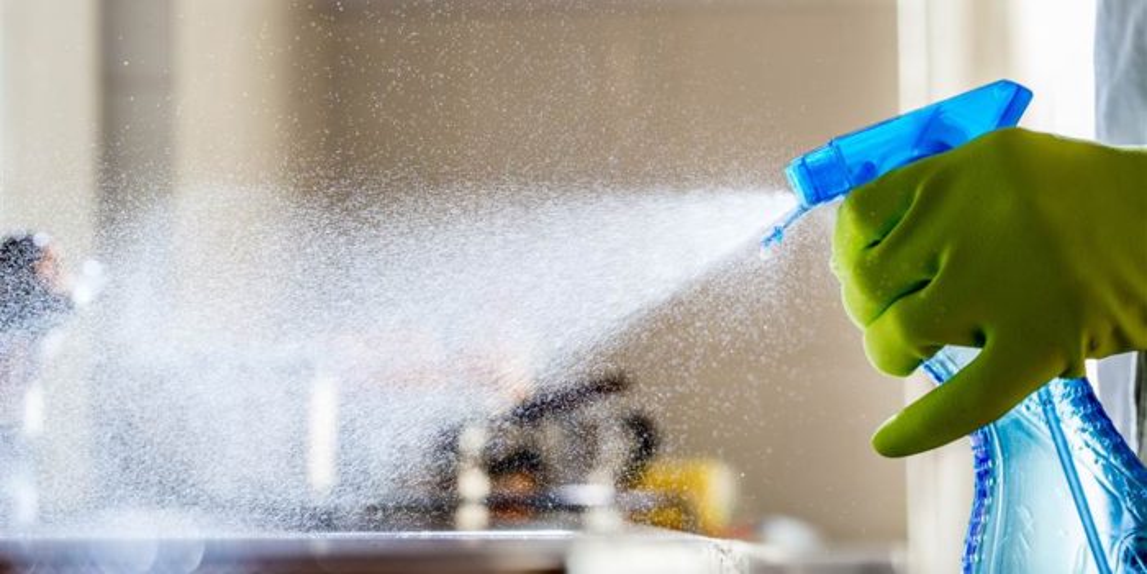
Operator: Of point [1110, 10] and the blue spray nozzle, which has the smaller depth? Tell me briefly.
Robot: Closer: the blue spray nozzle
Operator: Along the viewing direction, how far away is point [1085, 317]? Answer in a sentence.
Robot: I'd estimate 59.7 cm.
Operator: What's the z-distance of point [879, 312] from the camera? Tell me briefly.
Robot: 61.4 cm.
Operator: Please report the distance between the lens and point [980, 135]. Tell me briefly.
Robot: About 61.7 cm.
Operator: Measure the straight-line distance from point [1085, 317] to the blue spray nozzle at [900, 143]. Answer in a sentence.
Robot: That's roughly 8.7 cm.
